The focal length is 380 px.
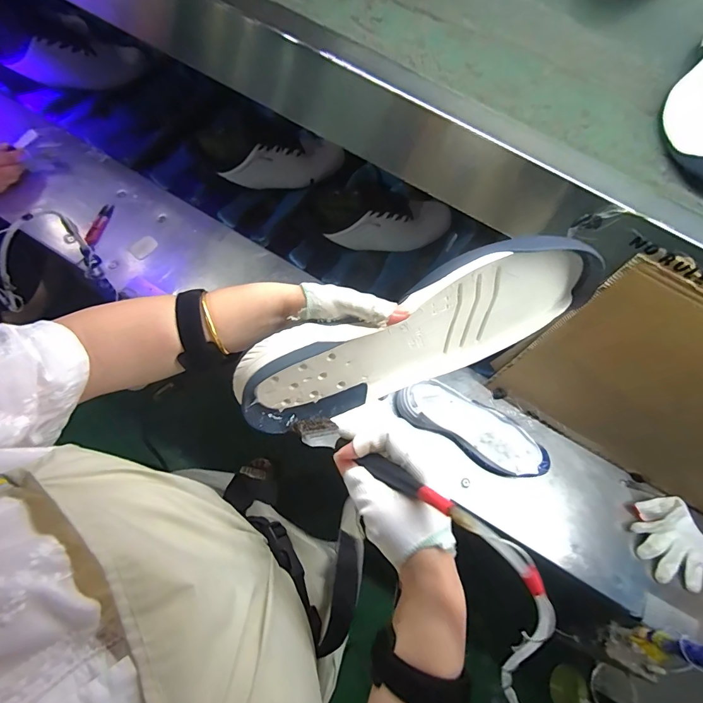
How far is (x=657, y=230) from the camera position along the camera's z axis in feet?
1.20

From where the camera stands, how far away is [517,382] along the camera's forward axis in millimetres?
676

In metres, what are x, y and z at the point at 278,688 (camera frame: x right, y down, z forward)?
(-0.041, 0.191, 0.216)

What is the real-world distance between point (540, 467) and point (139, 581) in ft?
2.10

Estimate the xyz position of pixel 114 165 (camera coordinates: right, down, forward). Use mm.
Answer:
(-534, -420, 862)

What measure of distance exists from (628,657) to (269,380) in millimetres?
806

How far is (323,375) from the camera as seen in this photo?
36.1cm

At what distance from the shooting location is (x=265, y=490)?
680mm

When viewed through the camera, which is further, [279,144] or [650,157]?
[279,144]

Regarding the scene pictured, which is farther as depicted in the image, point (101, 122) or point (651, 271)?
point (101, 122)

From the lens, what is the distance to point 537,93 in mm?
412

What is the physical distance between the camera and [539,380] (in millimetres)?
640

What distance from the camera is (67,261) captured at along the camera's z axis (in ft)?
2.45

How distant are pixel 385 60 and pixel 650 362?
1.577 feet

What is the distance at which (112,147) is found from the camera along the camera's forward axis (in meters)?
1.00

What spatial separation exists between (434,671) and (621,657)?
2.172 ft

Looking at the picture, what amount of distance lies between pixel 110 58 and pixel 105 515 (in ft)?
3.91

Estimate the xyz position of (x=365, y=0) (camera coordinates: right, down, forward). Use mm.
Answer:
(16, -412, 449)

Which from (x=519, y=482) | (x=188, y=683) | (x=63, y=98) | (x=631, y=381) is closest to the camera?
(x=188, y=683)

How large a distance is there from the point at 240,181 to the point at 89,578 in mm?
836

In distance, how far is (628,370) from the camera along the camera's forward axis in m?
0.52

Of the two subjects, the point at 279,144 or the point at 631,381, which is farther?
the point at 279,144

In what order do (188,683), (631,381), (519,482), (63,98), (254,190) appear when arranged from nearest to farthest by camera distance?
(188,683) < (631,381) < (519,482) < (254,190) < (63,98)
